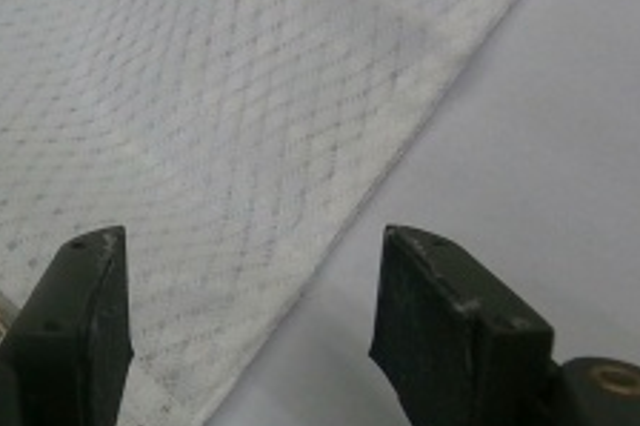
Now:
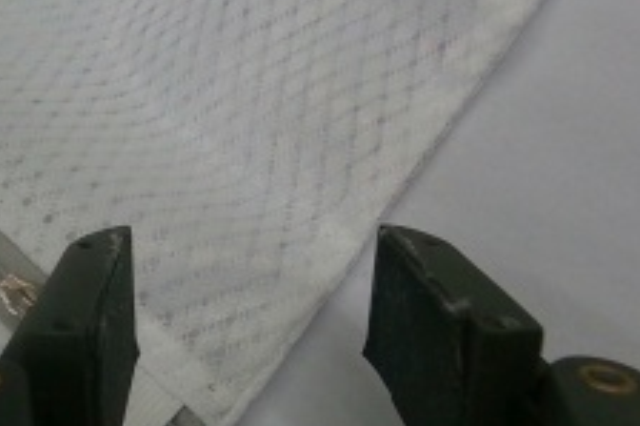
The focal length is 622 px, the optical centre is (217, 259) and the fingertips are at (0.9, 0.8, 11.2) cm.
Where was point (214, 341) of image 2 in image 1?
[169, 363]
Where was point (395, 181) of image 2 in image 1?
[347, 206]
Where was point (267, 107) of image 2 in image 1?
[226, 134]
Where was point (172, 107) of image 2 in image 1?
[137, 134]
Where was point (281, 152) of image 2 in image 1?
[239, 179]
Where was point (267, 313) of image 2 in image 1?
[221, 336]
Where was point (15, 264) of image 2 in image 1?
out of view
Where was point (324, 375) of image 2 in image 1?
[278, 395]
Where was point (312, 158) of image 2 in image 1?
[269, 184]
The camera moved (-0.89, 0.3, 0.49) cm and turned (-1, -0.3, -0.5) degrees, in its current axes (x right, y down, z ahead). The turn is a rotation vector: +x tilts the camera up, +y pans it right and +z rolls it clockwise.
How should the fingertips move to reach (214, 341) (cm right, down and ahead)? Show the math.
Match in image 1: (169, 363)
Lens distortion: small
Without the rotation = (169, 363) rotated by (1, 0.3, 0.5) degrees = (172, 351)
Shift in x = 172 − 214 = -42 px
Pixels from centre = 172 − 217 = -45 px
Depth = (focal length × move right − pixels from centre × move ahead) / shift = (622 × (-0.89) − (-45) × 0.49) / (-42) = (-553.58 − (-22.05)) / (-42) = -531.53 / (-42) = 12.7 cm
Right of the camera = (x − centre x) × depth / focal length = (214 − 217) × 12.7 / 622 = -0.1 cm
Down from the camera = (y − centre y) × depth / focal length = (341 − 259) × 12.7 / 622 = 1.7 cm
From the fingertips = (right, down, depth) − fingertips = (-0.1, 1.7, 12.7) − (0.9, 0.8, 11.2) = (-1.0, 0.9, 1.5) cm
Would closing now pinch that exact spot? maybe
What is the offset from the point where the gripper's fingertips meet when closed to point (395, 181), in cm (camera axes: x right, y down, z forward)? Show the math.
Match in image 1: (347, 206)
Lens distortion: small
Without the rotation = (347, 206) rotated by (1, 0.3, 0.5) degrees = (351, 196)
Shift in x = 351 − 395 = -44 px
Pixels from centre = 351 − 217 = 134 px
Depth = (focal length × move right − pixels from centre × move ahead) / shift = (622 × (-0.89) − 134 × 0.49) / (-44) = (-553.58 − 65.66) / (-44) = -619.24 / (-44) = 14.1 cm
Right of the camera = (x − centre x) × depth / focal length = (395 − 217) × 14.1 / 622 = 4.0 cm
Down from the camera = (y − centre y) × depth / focal length = (181 − 259) × 14.1 / 622 = -1.8 cm
From the fingertips = (right, down, depth) − fingertips = (4.0, -1.8, 14.1) − (0.9, 0.8, 11.2) = (3.1, -2.6, 2.9) cm
Would closing now pinch that exact spot? no
